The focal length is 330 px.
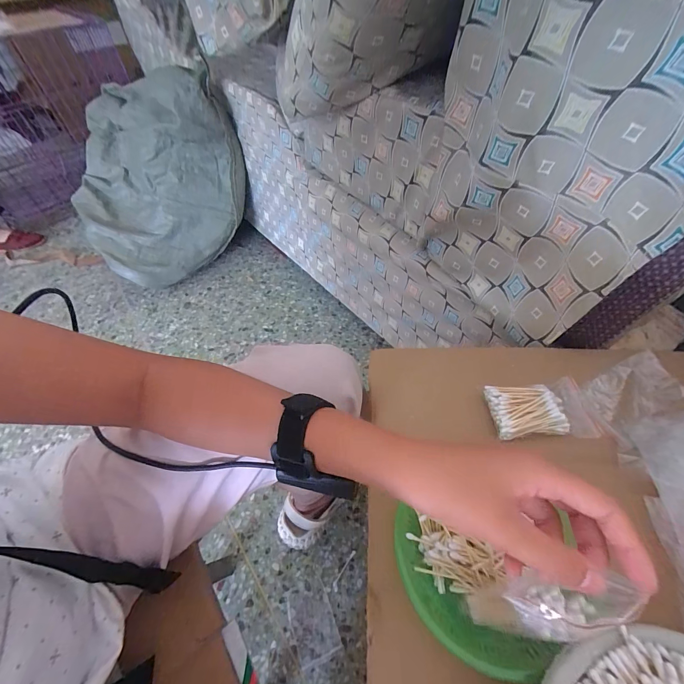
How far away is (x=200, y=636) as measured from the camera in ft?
1.23

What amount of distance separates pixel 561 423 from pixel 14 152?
8.060 ft

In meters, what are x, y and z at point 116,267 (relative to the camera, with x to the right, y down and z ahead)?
(-0.736, -0.244, 1.066)

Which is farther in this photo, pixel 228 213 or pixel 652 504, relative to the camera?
pixel 228 213

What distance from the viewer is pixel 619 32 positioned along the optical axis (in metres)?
0.27

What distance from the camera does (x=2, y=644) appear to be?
0.811 ft

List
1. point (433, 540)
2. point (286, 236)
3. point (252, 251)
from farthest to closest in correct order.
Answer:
point (252, 251) > point (286, 236) > point (433, 540)

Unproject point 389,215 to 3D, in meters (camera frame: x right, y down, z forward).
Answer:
(0.095, -0.252, 0.650)

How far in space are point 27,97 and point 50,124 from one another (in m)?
0.13

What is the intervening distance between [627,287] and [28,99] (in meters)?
2.35

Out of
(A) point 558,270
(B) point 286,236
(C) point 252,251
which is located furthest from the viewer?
(C) point 252,251

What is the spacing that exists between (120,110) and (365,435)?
4.314ft

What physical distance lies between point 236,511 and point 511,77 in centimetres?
88.4

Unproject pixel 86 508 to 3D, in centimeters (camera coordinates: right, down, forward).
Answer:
(-24.3, 15.8, 30.9)

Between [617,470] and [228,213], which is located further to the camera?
[228,213]

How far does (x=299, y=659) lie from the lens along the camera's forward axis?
0.59 meters

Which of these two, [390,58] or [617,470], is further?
[390,58]

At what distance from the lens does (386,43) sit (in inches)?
18.24

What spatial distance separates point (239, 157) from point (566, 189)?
1.01 metres

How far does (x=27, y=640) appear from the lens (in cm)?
25.1

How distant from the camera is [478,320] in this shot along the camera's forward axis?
61.5 cm

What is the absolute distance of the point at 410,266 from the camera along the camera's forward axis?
0.67 meters

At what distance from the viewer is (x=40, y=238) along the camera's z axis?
136.0 cm
